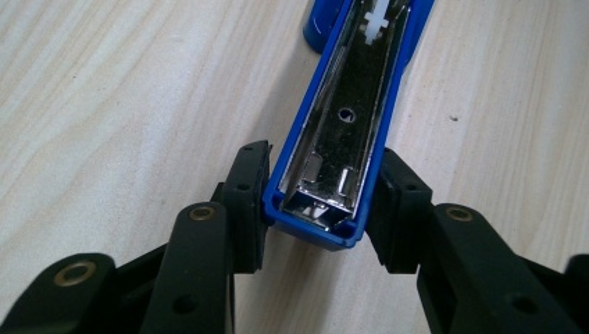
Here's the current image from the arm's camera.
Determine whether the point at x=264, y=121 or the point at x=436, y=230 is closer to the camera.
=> the point at x=436, y=230
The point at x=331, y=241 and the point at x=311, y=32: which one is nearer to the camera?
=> the point at x=331, y=241
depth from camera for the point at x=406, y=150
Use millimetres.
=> approximately 132 mm
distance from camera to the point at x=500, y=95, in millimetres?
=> approximately 144 mm
